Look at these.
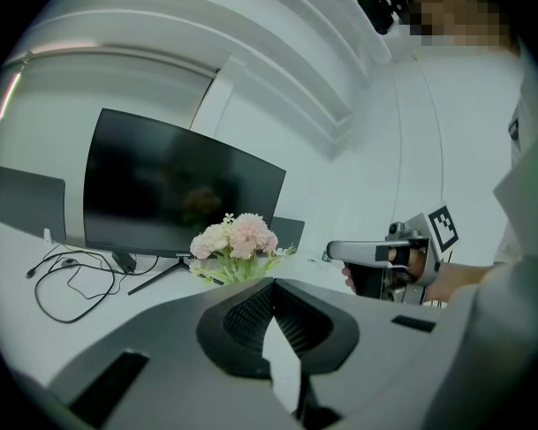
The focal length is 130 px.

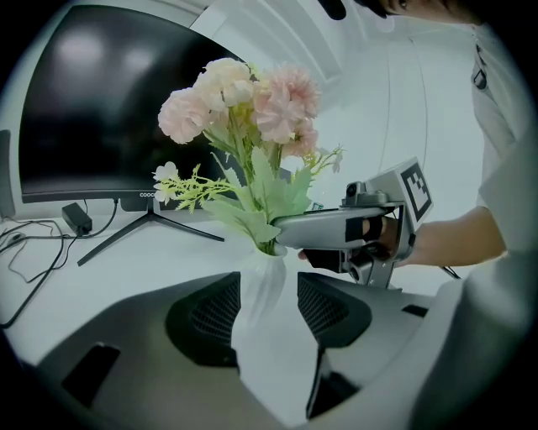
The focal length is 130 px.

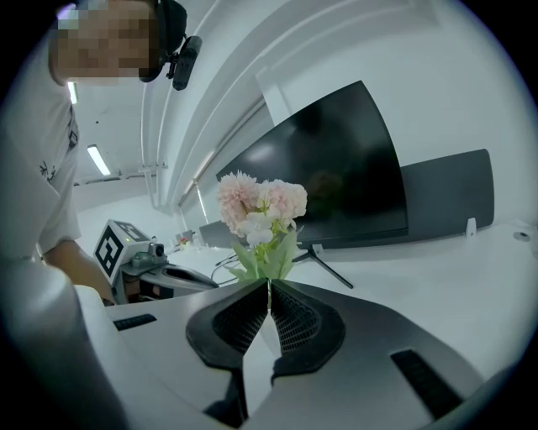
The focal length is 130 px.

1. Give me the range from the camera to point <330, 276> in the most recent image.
approximately 325 millimetres
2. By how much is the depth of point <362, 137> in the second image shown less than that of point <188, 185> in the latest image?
1277 millimetres
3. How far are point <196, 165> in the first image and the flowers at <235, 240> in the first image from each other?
approximately 253 millimetres
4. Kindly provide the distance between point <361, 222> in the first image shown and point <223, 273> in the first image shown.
approximately 966 millimetres
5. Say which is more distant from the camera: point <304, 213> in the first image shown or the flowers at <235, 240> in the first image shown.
point <304, 213> in the first image shown
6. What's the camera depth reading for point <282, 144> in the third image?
approximately 322 millimetres
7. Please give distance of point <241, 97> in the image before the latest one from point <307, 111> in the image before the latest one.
approximately 56 millimetres
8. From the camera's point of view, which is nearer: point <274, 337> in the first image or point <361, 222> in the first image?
point <274, 337> in the first image
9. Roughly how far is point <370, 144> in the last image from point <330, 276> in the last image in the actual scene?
approximately 348 millimetres
